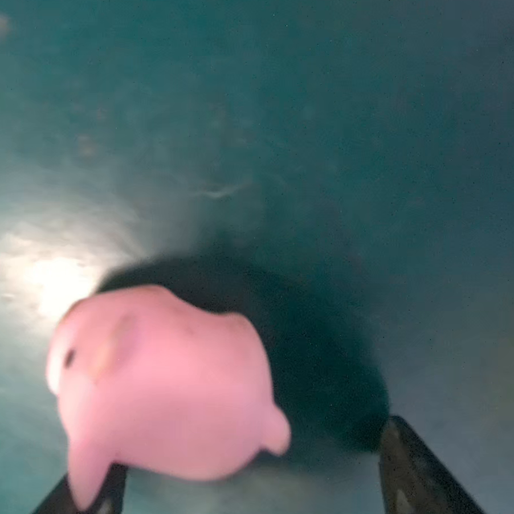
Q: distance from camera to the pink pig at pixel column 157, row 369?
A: 2.9 inches or so.
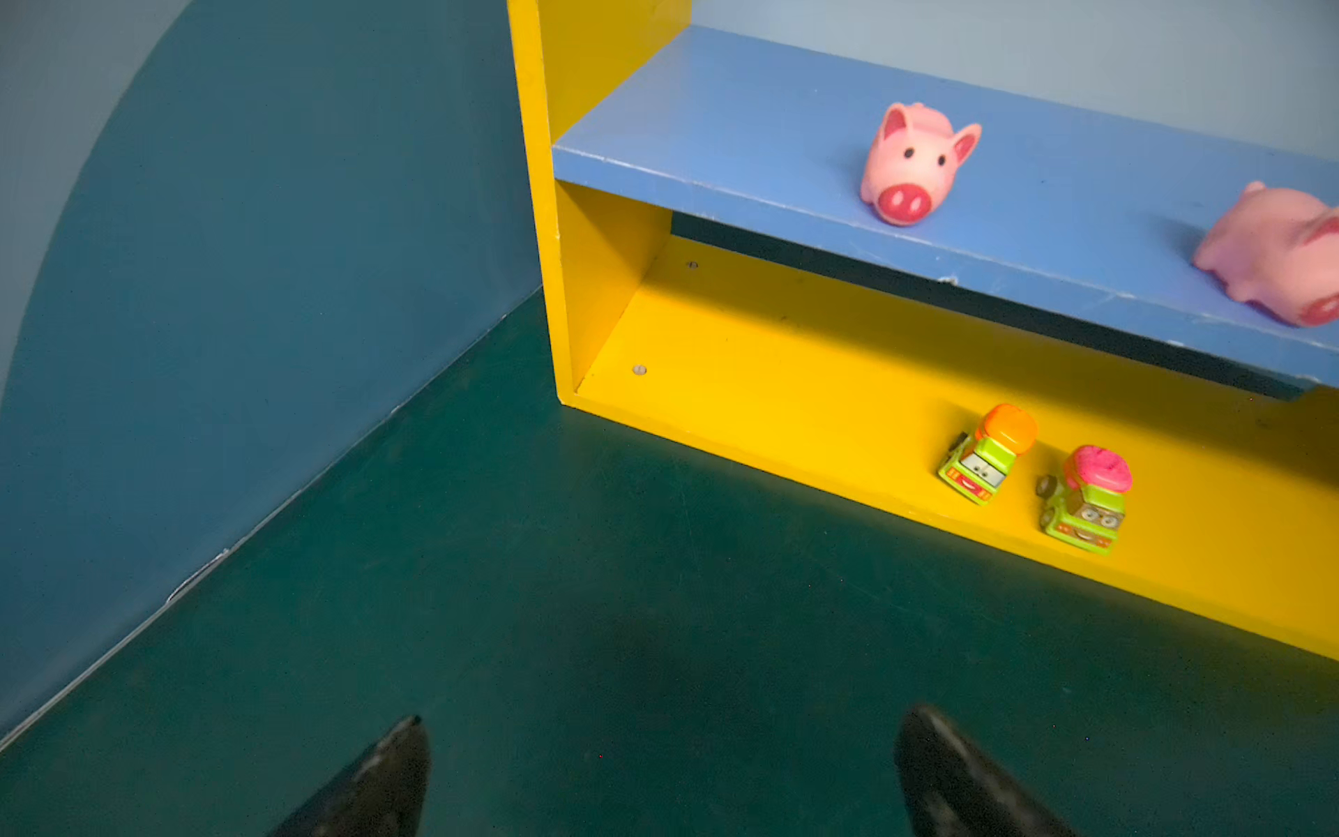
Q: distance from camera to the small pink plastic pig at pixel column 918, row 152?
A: 6.3 inches or so.
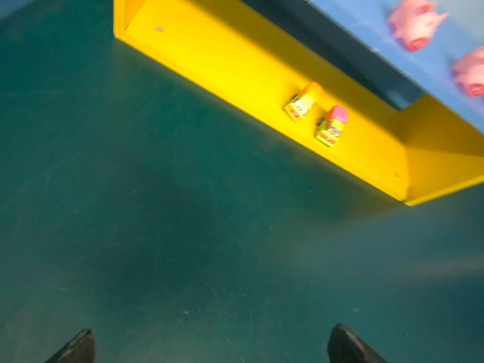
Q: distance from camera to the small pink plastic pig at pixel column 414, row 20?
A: 8.3 inches or so.
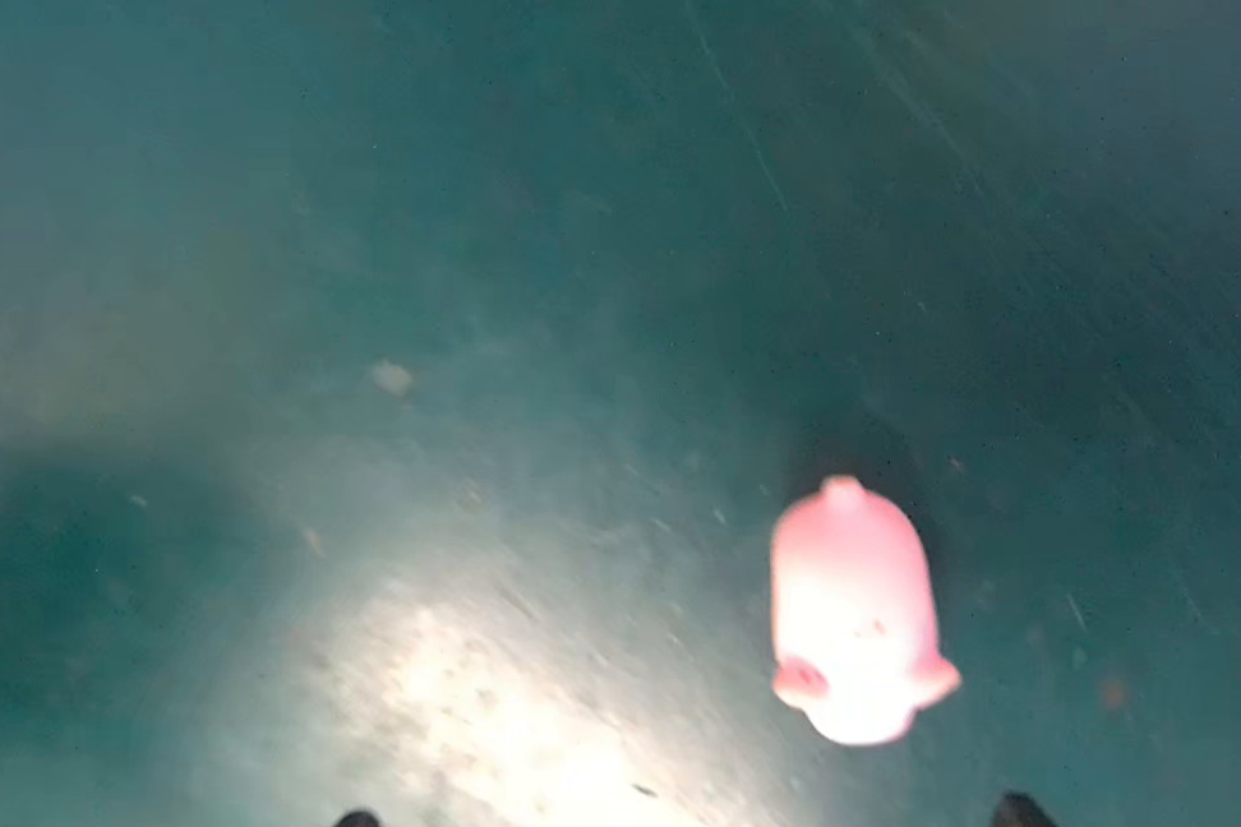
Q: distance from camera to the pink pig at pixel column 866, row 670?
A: 6.2 inches or so.
